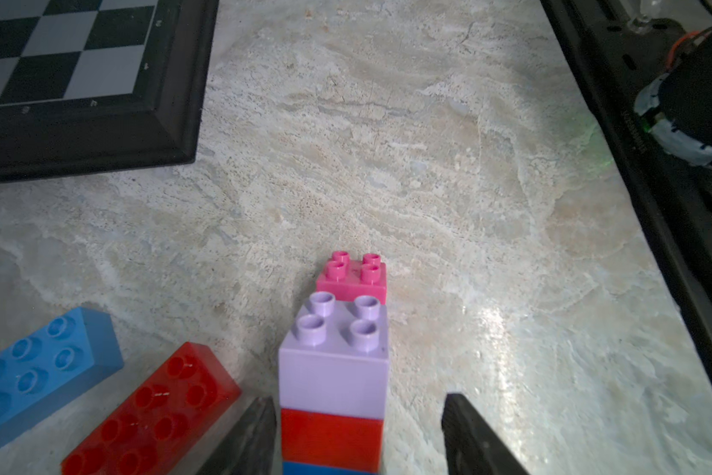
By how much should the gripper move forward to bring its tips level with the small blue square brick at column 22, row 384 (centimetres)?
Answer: About 2.5 centimetres.
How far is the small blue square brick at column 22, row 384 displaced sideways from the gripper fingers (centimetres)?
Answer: 14.9 centimetres left.
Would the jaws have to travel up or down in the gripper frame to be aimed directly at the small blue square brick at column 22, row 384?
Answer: Down.
